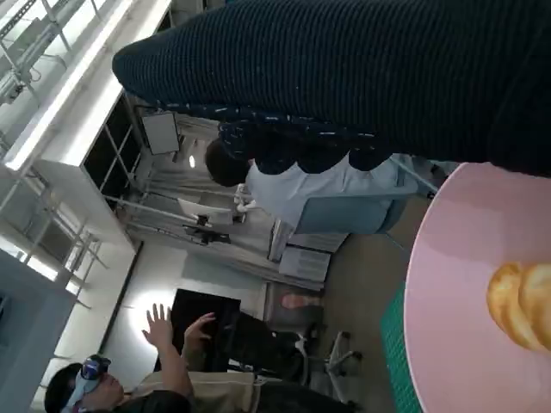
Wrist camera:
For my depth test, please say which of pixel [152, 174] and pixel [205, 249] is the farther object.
pixel [152, 174]
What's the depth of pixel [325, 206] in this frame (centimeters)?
130
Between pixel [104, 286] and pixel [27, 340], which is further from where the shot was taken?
pixel [104, 286]
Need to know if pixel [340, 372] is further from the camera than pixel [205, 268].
No.
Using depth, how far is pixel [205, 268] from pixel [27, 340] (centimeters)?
192
